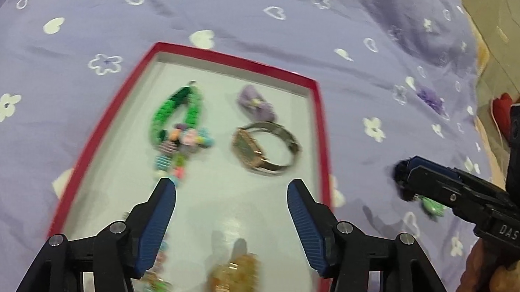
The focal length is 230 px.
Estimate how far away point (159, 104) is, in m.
0.236
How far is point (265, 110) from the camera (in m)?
0.236
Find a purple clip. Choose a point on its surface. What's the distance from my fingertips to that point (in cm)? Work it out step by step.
Where the fingertips would meet: pixel (230, 184), depth ≈ 13.1 cm
Purple clip: pixel (250, 100), depth ≈ 24.3 cm
Ahead = object depth - fingertip depth = 24.3 - 13.1 = 11.2 cm
Right of the fingertips ≈ 2.1 cm
Down from the fingertips ≈ -6.2 cm
Distance = √(ahead² + right² + down²) = √(11.2² + 2.1² + (-6.2)²) = 13.0 cm
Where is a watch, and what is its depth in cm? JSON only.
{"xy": [246, 148], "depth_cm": 20.9}
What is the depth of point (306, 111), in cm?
27.4
